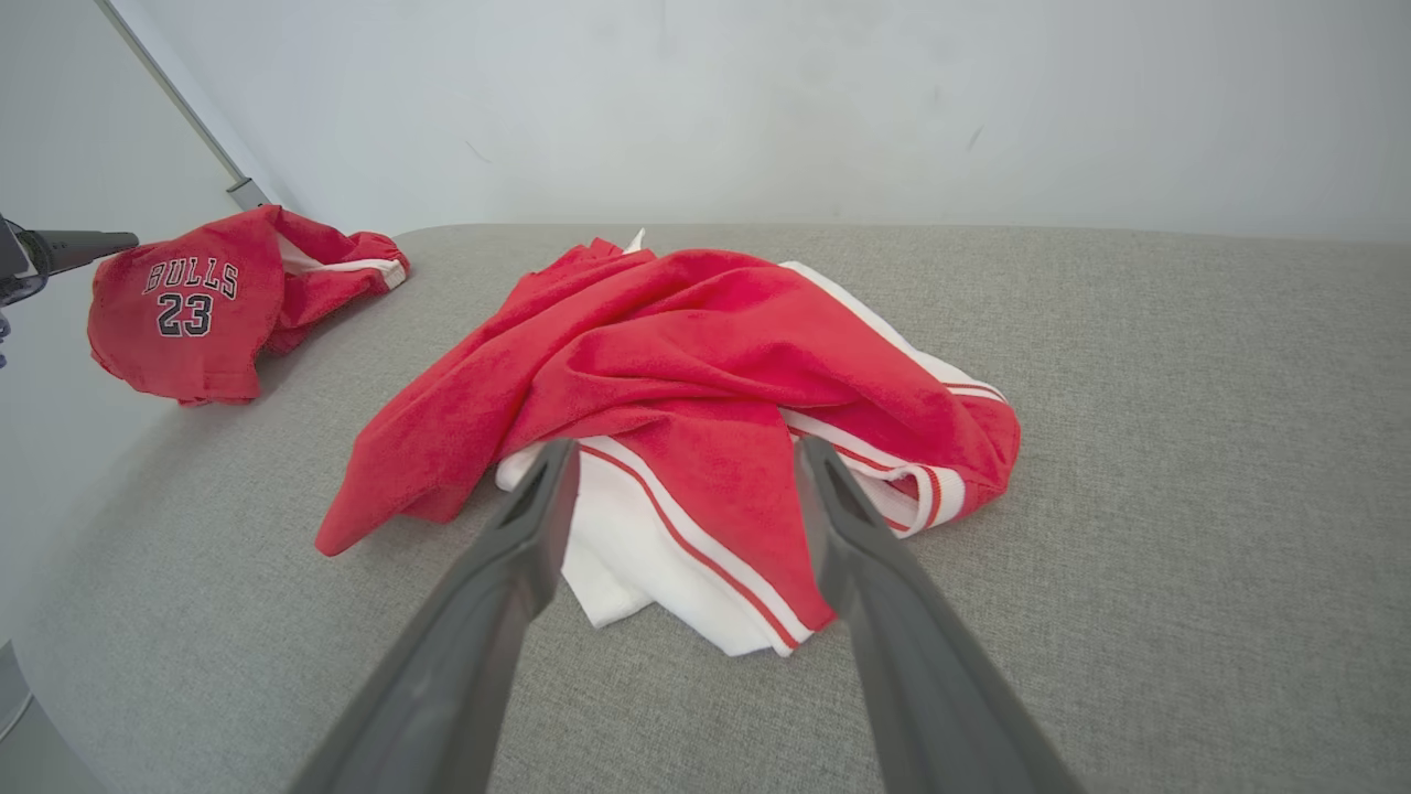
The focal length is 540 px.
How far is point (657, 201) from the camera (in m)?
0.61
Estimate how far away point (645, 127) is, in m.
0.55
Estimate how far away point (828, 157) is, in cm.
49.6
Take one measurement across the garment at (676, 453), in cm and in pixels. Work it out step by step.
True span ~ 17.2 cm
Opposite edges: (636, 609), (730, 252)
Apparent span = sqrt((730 - 636)**2 + (609 - 252)**2) = 369 px
